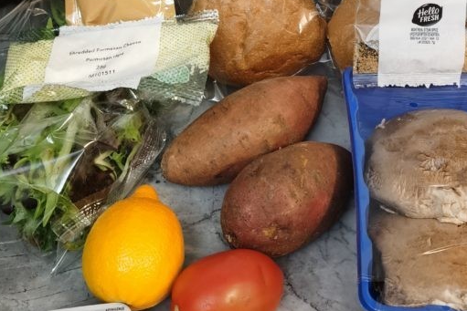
Please determine how far apart the plastic bag of bread rolls located at <251, 7> and the sweet potato located at <243, 129> are. Give it in centimetres. No need to be exact.
10
I'd like the distance from the camera to the plastic bag of bread rolls located at <251, 7>. Give it in centimetres. No need to be exact.
52
